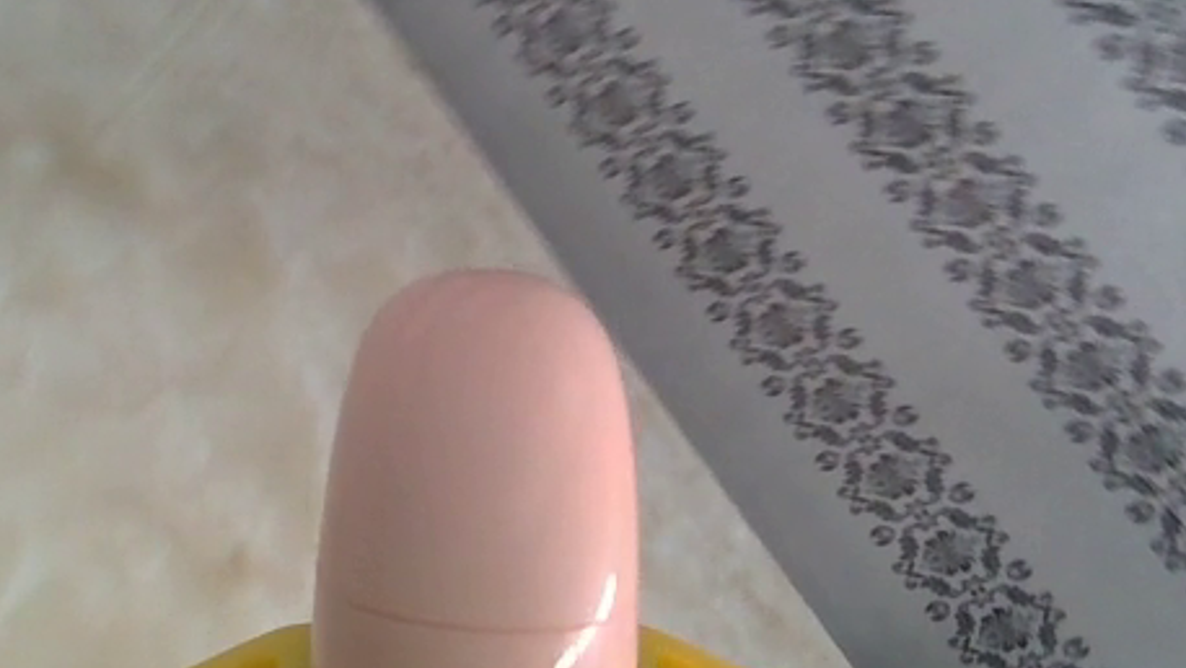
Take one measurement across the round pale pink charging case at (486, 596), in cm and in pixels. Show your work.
Real size ≈ 2.0 cm
Edge pixels: (317, 596), (638, 596)
Size in the image = 638 - 317 = 321 px
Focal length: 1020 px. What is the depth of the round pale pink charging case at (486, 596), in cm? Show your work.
Distance = focal length × real size / size in the image = 1020 × 2.0 / 321 = 6.4 cm
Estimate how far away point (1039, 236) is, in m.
0.593
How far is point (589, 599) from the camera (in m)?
0.060
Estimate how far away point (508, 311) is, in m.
0.068
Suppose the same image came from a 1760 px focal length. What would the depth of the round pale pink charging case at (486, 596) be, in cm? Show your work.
Distance = focal length × real size / size in the image = 1760 × 2.0 / 321 = 11.0 cm
